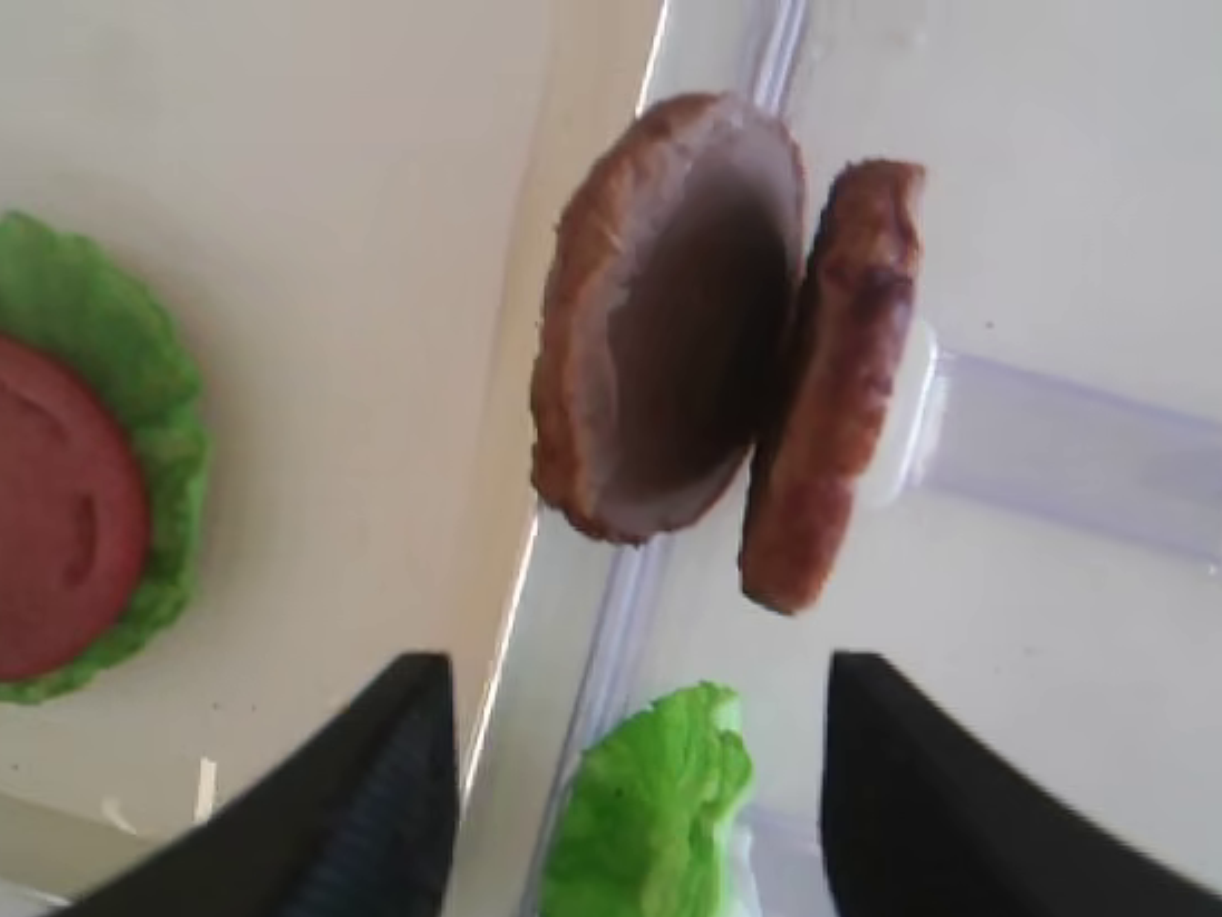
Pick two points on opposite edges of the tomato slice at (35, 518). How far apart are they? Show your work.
Physical size ≈ 7.6 cm
Endpoints: (35, 351), (35, 674)
Apparent size = 674 − 351 = 323 px
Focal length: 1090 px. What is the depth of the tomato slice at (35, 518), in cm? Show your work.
Distance = focal length × physical size ÷ apparent size = 1090 × 7.6 ÷ 323 = 25.6 cm
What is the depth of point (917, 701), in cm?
10.4
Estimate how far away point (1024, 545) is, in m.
0.274
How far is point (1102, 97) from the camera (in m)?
0.259
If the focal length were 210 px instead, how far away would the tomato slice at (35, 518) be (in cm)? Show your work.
Distance = focal length × physical size ÷ apparent size = 210 × 7.6 ÷ 323 = 4.9 cm
